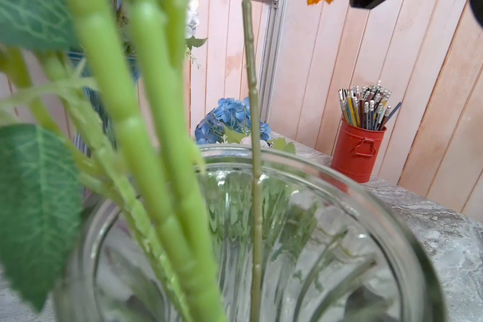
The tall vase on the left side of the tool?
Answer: no
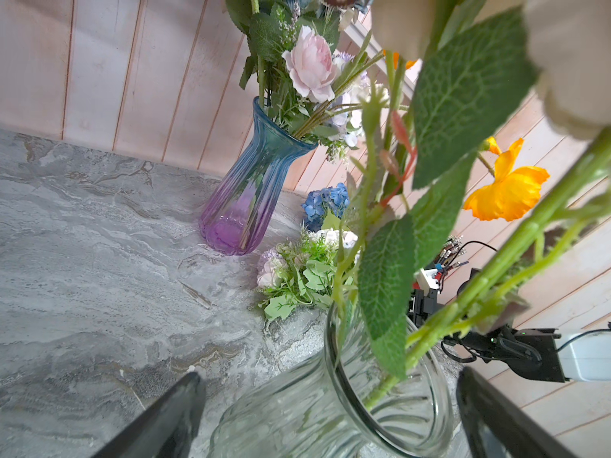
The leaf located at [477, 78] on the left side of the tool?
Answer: no
